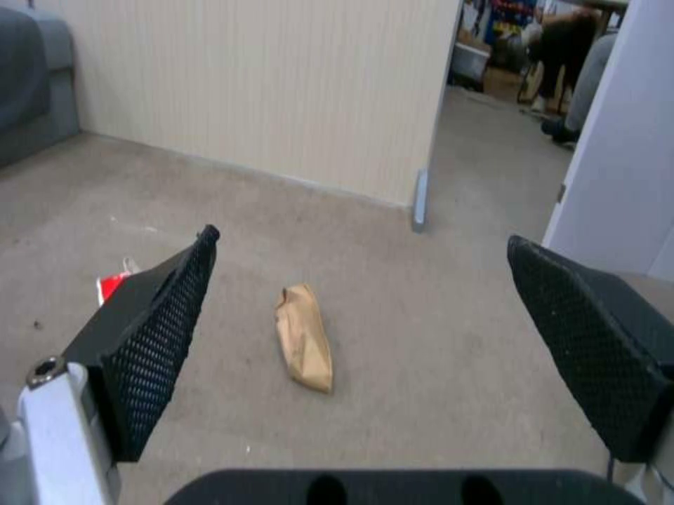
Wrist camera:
How far should the jaws open to grab the brown bag, in centimeters? Digits only. 8.3
please estimate depth for the brown bag
I need it in centimeters. Digits only. 60.4
